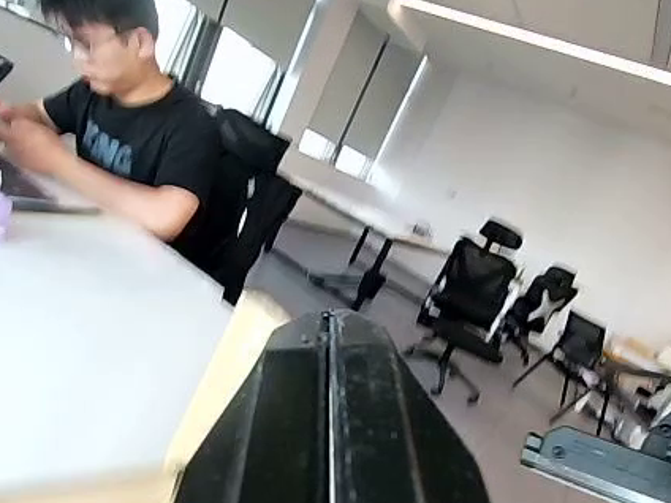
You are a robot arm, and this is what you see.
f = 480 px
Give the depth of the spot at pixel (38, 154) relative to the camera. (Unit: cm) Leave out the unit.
100.3

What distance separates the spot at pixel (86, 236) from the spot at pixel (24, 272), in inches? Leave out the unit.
9.1

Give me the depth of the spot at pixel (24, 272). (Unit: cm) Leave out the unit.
64.8

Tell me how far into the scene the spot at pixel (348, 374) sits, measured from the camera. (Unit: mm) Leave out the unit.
67

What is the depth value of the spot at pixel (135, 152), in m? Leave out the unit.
1.132

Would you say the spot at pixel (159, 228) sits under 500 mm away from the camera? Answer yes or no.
no

